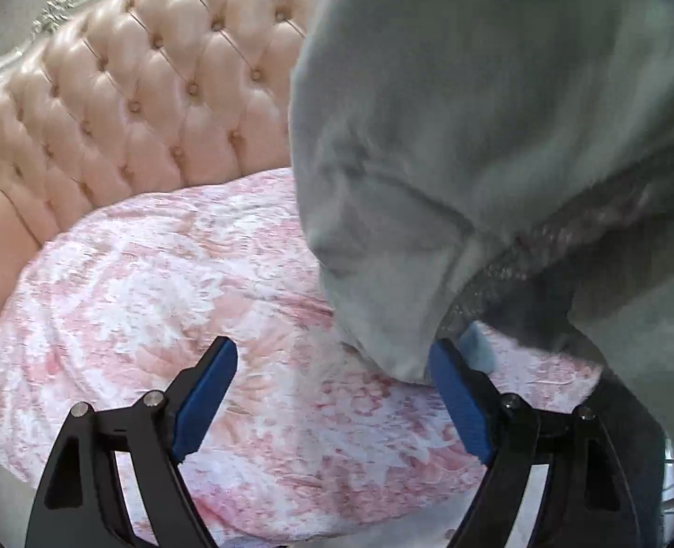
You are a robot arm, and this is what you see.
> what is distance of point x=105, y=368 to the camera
285 millimeters
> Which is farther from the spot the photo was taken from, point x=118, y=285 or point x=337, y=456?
point x=118, y=285
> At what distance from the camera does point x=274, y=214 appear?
489 millimeters
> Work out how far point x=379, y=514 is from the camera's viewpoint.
199 millimeters
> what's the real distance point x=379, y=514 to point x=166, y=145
734 millimeters
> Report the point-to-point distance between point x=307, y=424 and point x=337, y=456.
45 millimeters
